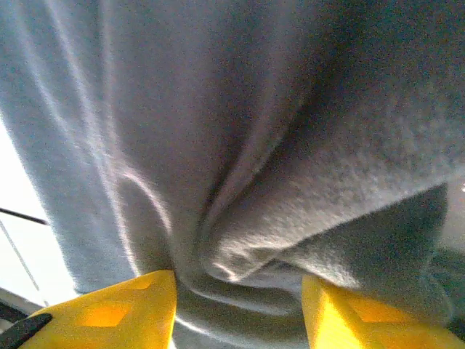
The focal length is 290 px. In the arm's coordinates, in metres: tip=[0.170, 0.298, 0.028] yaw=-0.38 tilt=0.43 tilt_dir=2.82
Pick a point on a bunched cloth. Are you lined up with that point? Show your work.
Bunched cloth: at (240, 219)
Where the gripper would land: (239, 281)
Error right in the image ≈ 0.000 m
Error up in the image ≈ 0.024 m
Image right, in the arm's axes = (cos(yaw), sin(yaw)) = (cos(-0.38), sin(-0.38)) = (0.929, -0.371)
Image up, in the arm's axes = (-sin(yaw), cos(yaw)) = (0.371, 0.929)
Move = error right × image right + error up × image up = 0.000 × (0.929, -0.371) + 0.024 × (0.371, 0.929) = (0.009, 0.022) m
Target = tip + move = (0.170, 0.298) + (0.009, 0.022) = (0.179, 0.320) m
Distance to move = √(0.009² + 0.022²) = 0.024 m
Lined up (within 0.02 m)? 0.024 ≥ 0.02, so no
